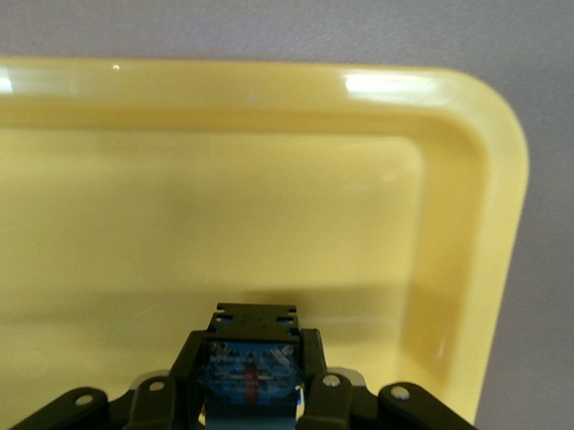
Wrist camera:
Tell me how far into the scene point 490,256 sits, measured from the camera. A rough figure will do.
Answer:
Point 490,256 sits about 6 inches away.
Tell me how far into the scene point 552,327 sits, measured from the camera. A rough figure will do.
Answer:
Point 552,327 sits about 7 inches away.
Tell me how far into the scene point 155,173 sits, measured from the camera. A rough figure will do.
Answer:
Point 155,173 sits about 6 inches away.
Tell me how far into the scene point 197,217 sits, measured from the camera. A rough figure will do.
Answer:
Point 197,217 sits about 6 inches away.
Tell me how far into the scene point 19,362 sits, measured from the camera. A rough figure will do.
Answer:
Point 19,362 sits about 7 inches away.
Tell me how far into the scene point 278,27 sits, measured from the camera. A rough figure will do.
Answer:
Point 278,27 sits about 5 inches away.
